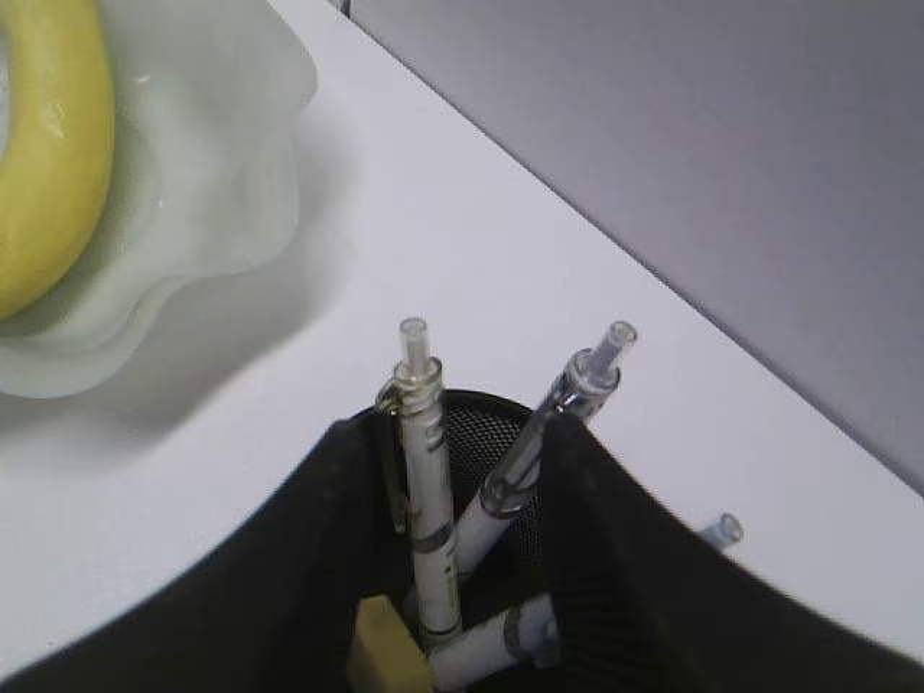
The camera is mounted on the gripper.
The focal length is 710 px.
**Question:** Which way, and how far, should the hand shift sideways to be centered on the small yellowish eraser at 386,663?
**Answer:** left: 1.7 cm

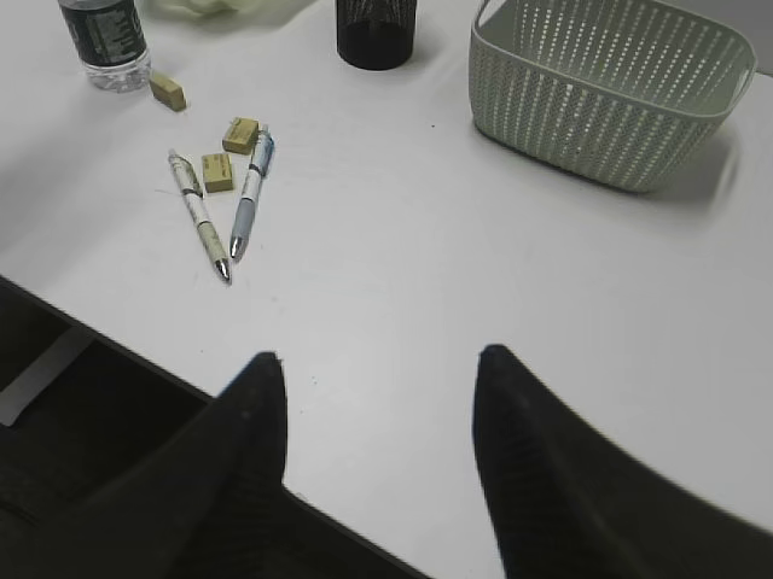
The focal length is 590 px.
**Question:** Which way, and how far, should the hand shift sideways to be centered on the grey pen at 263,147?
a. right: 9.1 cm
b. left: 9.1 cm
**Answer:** b

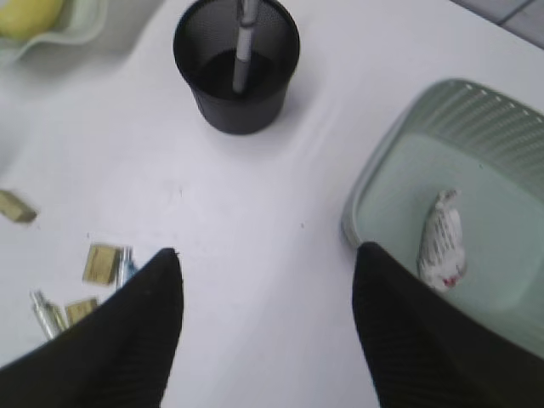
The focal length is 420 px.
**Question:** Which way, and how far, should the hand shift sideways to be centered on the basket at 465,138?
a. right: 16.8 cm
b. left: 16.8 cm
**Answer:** a

